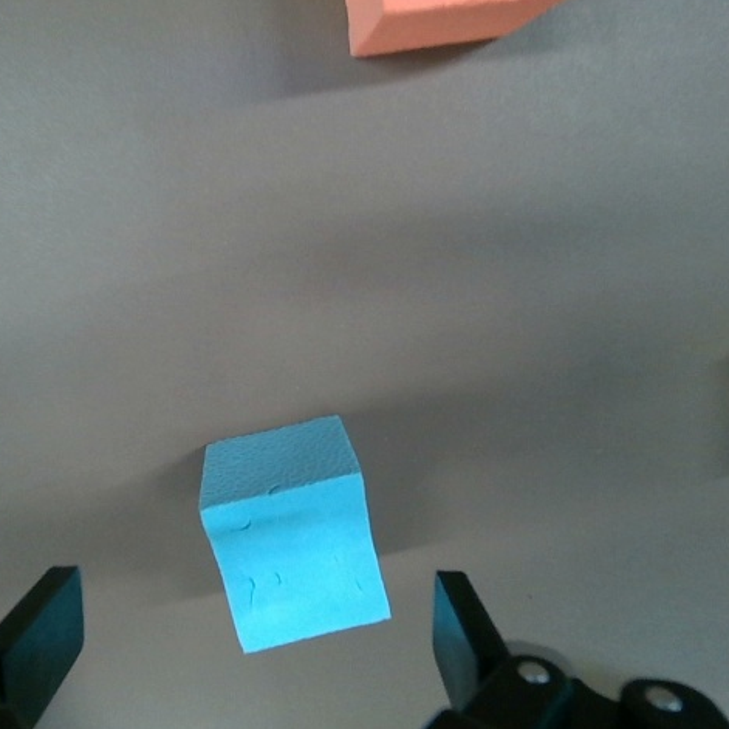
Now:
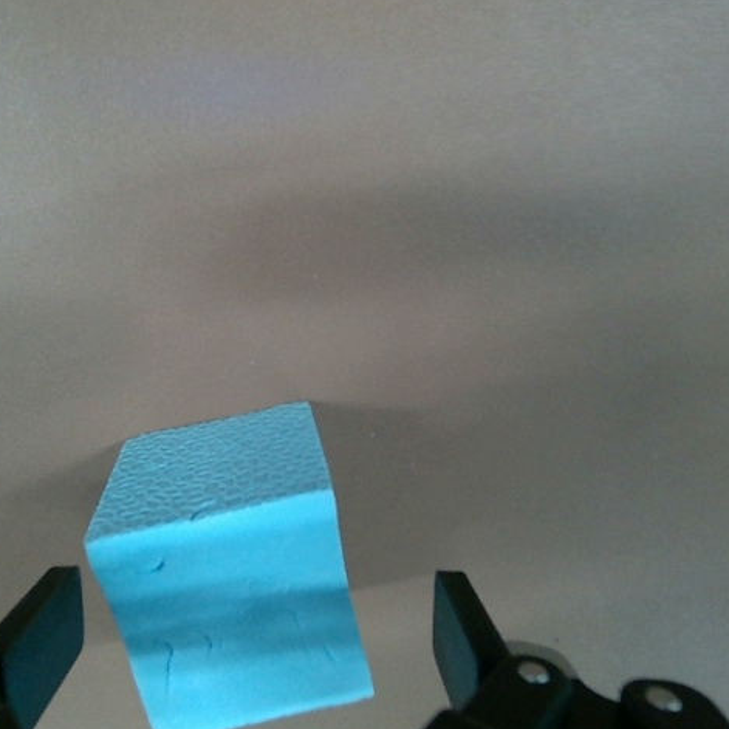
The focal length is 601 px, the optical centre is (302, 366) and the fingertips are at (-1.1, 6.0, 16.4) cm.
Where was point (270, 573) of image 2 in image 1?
[320, 530]
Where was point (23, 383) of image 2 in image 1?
[134, 403]
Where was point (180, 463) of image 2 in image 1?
[252, 459]
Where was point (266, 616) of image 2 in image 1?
[317, 561]
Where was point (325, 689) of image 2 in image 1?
[357, 613]
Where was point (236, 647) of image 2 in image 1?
[296, 583]
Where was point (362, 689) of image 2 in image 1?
[383, 613]
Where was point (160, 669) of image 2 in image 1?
[246, 598]
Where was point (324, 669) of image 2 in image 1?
[356, 598]
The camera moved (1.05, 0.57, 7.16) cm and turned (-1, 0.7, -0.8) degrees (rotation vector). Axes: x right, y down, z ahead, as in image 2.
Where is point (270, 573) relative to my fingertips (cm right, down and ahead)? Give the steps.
Same point in image 1: (320, 530)
Lens distortion: small
With the camera's turn undone = (320, 530) rotated by (1, -0.7, 0.8) degrees = (310, 519)
Shift in y = 519 - 573 = -54 px
Pixels from centre = 519 - 366 = 153 px
Depth = (focal length * move down - pixels from centre * move ahead) / shift = (601 * 0.57 - 153 * 7.16) / (-54) = (342.57 - 1095.48) / (-54) = -752.91 / (-54) = 13.9 cm
Right of the camera = (x - centre x) * depth / focal length = (270 - 302) * 13.9 / 601 = -0.7 cm
Down from the camera = (y - centre y) * depth / focal length = (573 - 366) * 13.9 / 601 = 4.8 cm
From the fingertips = (right, down, depth) - fingertips = (-0.7, 4.8, 13.9) - (-1.1, 6.0, 16.4) = (0.4, -1.2, -2.5) cm
Between the fingers? maybe
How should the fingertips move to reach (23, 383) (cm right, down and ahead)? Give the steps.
Same point in image 1: (134, 403)
Lens distortion: small
With the camera's turn undone = (134, 403) rotated by (1, -0.7, 0.8) degrees = (126, 390)
Shift in x = 126 - 23 = 103 px
Pixels from centre = 126 - 302 = -176 px
Depth = (focal length * move right - pixels from centre * move ahead) / shift = (601 * 1.05 - (-176) * 7.16) / 103 = (631.05 - (-1260.16)) / 103 = 1891.21 / 103 = 18.4 cm
Right of the camera = (x - centre x) * depth / focal length = (23 - 302) * 18.4 / 601 = -8.5 cm
Down from the camera = (y - centre y) * depth / focal length = (383 - 366) * 18.4 / 601 = 0.5 cm
From the fingertips = (right, down, depth) - fingertips = (-8.5, 0.5, 18.4) - (-1.1, 6.0, 16.4) = (-7.4, -5.5, 2.0) cm
Between the fingers? no
